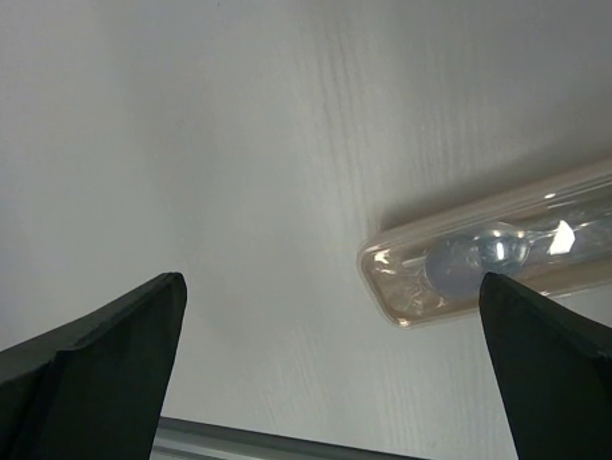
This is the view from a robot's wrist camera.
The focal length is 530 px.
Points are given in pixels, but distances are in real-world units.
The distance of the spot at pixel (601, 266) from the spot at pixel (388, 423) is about 7 in.
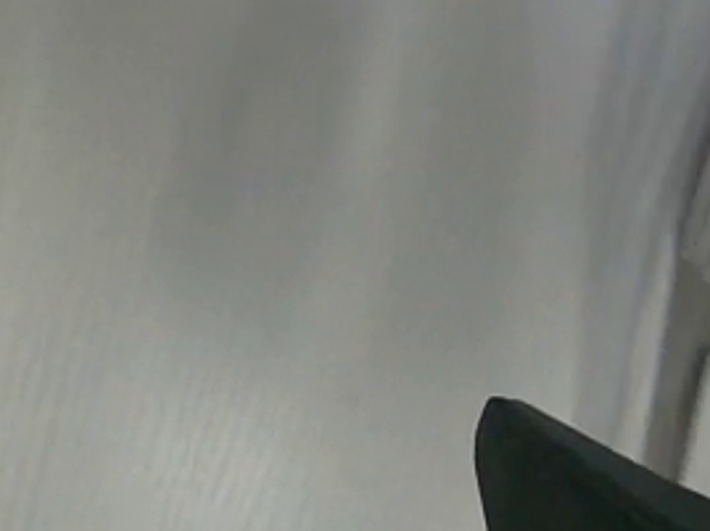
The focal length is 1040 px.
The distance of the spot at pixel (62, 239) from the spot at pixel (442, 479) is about 4 in.
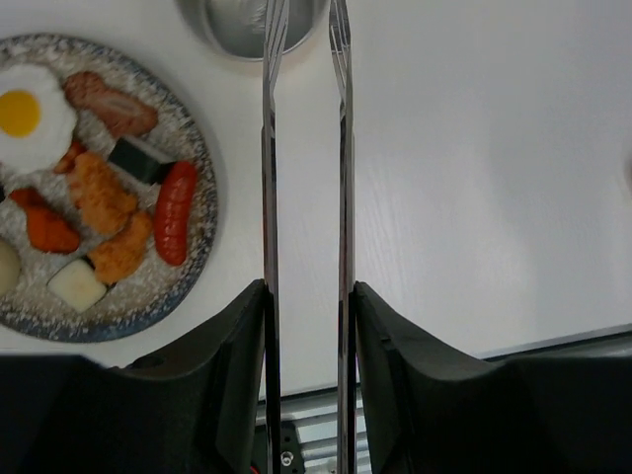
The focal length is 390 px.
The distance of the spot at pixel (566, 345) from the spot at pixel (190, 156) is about 17 in.
